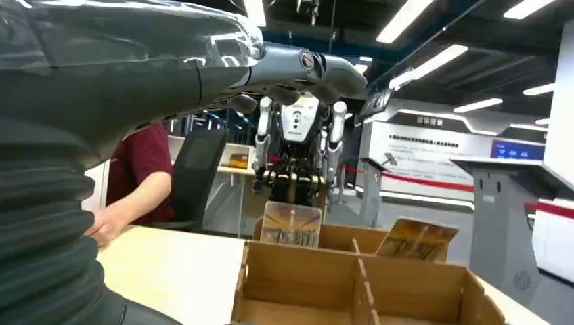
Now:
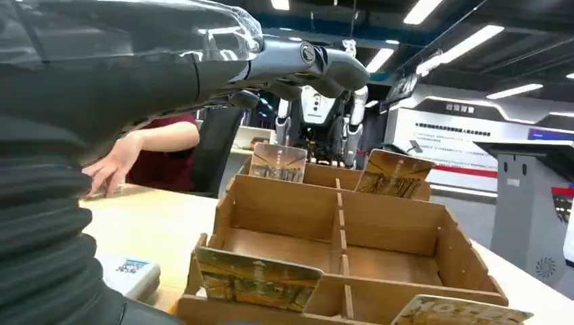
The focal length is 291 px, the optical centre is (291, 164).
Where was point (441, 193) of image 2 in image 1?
[416, 203]
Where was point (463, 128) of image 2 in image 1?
[433, 140]
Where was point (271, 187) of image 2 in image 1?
[289, 255]
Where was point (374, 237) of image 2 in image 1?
[397, 303]
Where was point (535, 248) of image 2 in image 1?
[512, 262]
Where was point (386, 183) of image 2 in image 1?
[409, 247]
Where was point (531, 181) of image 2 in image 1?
[505, 198]
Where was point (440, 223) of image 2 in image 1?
[463, 285]
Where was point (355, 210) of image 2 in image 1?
[378, 277]
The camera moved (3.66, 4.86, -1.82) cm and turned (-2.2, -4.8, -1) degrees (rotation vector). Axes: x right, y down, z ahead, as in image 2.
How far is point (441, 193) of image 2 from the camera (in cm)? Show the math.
Same point in image 1: (416, 203)
Lens distortion: small
With the camera's turn undone = (416, 203) rotated by (2.2, 4.8, 1) degrees = (445, 195)
Shift in x = 445 - 441 = 4 px, too small to triangulate
Depth: about 462.6 cm
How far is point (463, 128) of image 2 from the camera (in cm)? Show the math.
Same point in image 1: (433, 140)
Lens distortion: small
With the camera's turn undone = (433, 140) rotated by (2.2, 4.8, 1) degrees = (466, 130)
Shift in x = 466 - 463 = 3 px, too small to triangulate
Depth: about 476.8 cm
